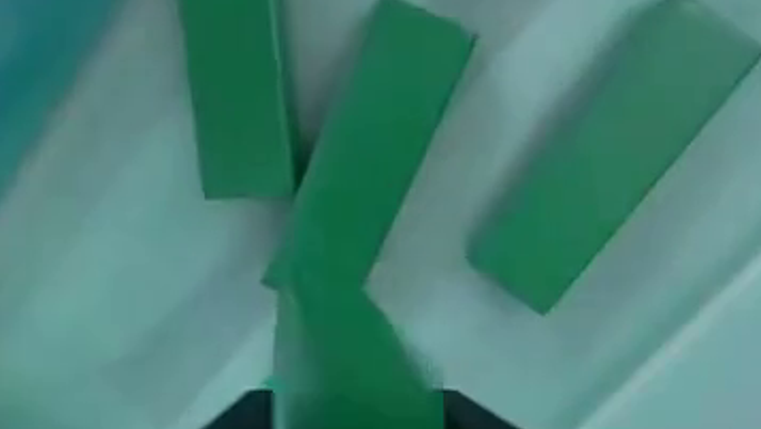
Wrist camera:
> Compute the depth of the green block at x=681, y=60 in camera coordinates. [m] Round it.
Around 0.15 metres.
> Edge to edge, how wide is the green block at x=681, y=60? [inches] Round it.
About 1 inch across.
